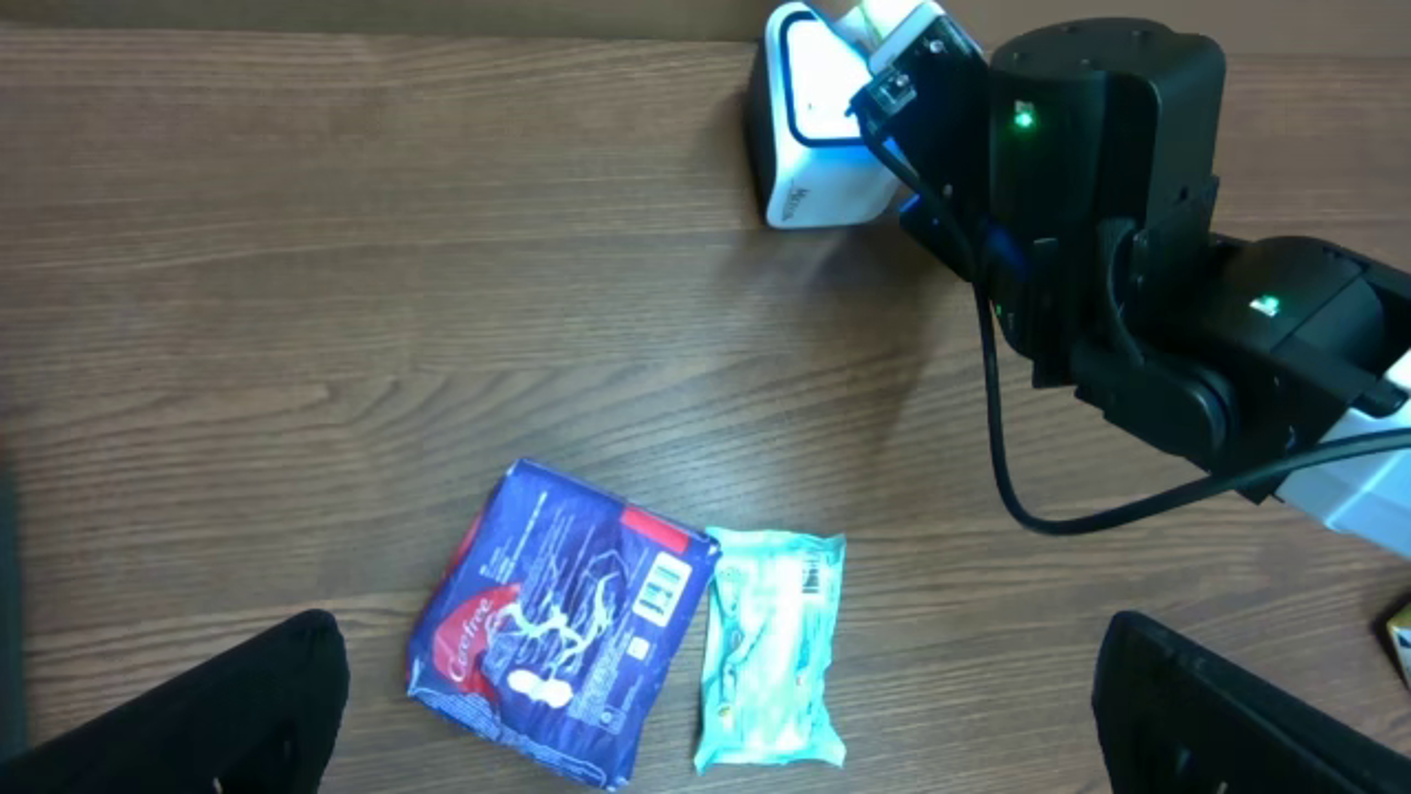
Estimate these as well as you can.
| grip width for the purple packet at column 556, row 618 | 11.7 centimetres |
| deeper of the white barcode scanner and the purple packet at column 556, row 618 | The white barcode scanner |
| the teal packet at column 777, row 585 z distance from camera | 40.1 centimetres |
